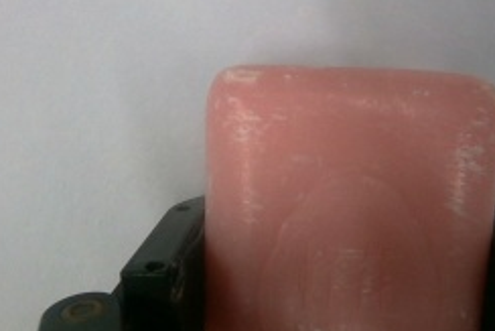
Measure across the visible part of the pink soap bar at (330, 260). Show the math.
Physical span ≈ 4.5 cm
Opposite edges: (207, 258), (485, 263)
Span in the image = sqrt((485 - 207)^2 + (263 - 258)^2) = 278 px
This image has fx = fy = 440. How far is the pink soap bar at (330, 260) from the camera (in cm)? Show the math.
Depth = focal length * physical span / span in the image = 440 * 4.5 / 278 = 7.1 cm
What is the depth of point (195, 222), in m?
0.081
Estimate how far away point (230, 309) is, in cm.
7.1
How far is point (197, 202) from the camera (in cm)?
10.4
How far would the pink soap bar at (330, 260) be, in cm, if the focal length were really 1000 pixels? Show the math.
Depth = focal length * physical span / span in the image = 1000 * 4.5 / 278 = 16.2 cm
